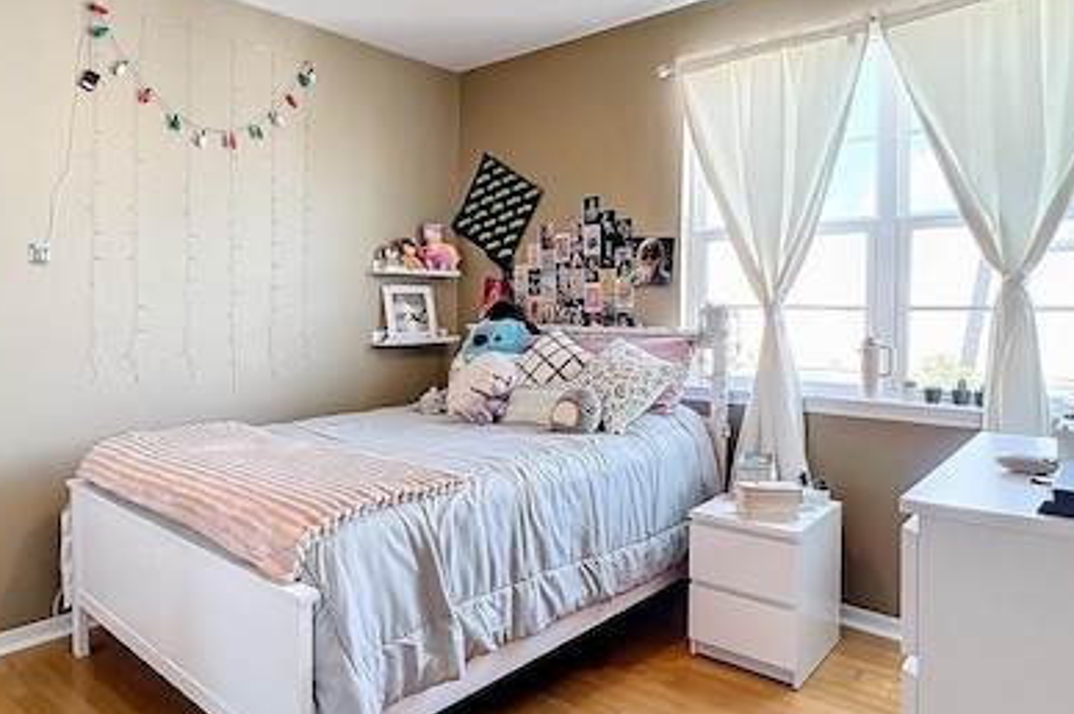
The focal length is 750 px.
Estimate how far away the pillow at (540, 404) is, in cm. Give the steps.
Opposite edges: (501, 422), (572, 386)
Real size ≈ 33.9 cm
Apparent size = √((572 - 501)² + (422 - 386)²) = 80 px
Distance from the camera = focal length · real size / apparent size = 750 · 33.9 / 80 = 317.8 cm
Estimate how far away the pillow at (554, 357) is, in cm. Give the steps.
Opposite edges: (517, 358), (590, 358)
Real size ≈ 33.0 cm
Apparent size = 590 - 517 = 73 px
Distance from the camera = focal length · real size / apparent size = 750 · 33.0 / 73 = 339.0 cm
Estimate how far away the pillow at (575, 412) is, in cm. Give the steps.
Opposite edges: (551, 412), (601, 412)
Real size ≈ 19.6 cm
Apparent size = 601 - 551 = 50 px
Distance from the camera = focal length · real size / apparent size = 750 · 19.6 / 50 = 294.0 cm
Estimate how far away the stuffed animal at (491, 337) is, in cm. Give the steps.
Opposite edges: (462, 342), (534, 335)
Real size ≈ 36.1 cm
Apparent size = √((534 - 462)² + (342 - 335)²) = 72 px
Distance from the camera = focal length · real size / apparent size = 750 · 36.1 / 72 = 376.0 cm
